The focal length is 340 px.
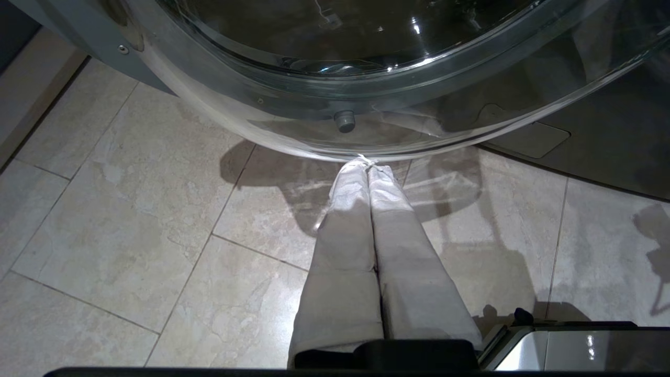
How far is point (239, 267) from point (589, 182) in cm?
75.9

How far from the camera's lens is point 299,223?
0.698 m

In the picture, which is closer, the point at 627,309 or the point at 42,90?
the point at 627,309

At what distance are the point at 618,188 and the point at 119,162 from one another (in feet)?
3.557

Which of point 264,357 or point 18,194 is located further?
point 18,194

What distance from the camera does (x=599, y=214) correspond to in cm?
70.4

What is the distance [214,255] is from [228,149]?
23.4 centimetres

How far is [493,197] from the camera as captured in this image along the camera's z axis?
0.717 meters

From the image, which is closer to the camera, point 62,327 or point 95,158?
point 62,327

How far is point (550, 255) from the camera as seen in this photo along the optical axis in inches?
26.62

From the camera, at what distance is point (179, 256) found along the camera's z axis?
0.675 m

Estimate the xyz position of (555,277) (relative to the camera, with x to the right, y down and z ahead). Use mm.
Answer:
(435, 166, 661)

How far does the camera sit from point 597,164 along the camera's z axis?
660mm

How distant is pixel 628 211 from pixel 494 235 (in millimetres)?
297

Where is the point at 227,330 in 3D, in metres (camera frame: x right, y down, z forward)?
(-0.197, 0.255, 0.629)

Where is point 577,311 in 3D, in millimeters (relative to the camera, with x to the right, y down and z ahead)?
(464, 225, 640)

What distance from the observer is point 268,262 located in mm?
672

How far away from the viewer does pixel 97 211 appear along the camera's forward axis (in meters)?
0.708

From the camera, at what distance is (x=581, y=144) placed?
0.623 metres

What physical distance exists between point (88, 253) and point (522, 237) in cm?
87.7

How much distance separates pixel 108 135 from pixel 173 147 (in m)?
0.159
